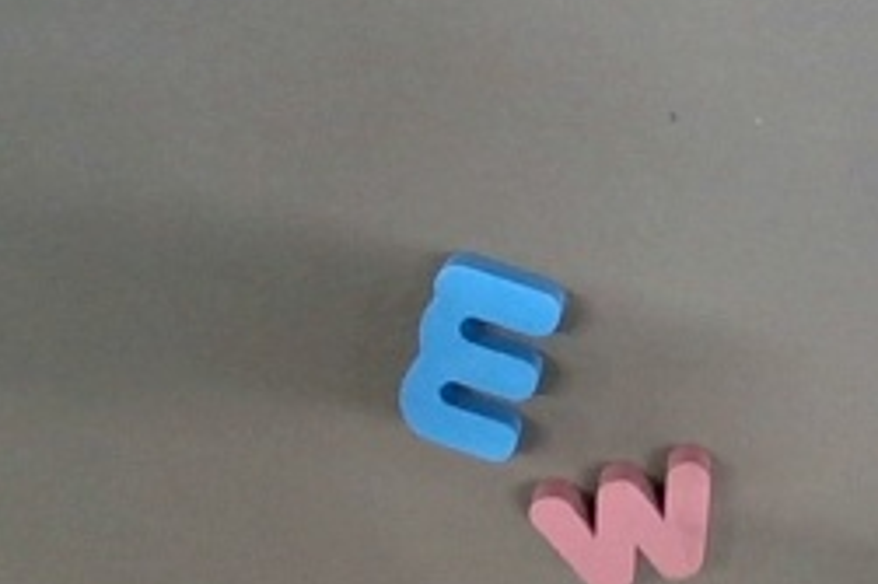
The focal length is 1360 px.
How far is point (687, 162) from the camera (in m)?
0.248
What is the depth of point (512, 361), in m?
0.255
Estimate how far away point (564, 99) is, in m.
0.246
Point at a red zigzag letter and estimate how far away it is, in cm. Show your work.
Location: (599, 540)
Opposite edges: (550, 544), (706, 507)
Size in the image = √((706 − 550)² + (544 − 507)²) = 160 px
True size ≈ 3.2 cm
Depth = focal length × true size ÷ size in the image = 1360 × 3.2 ÷ 160 = 27.2 cm
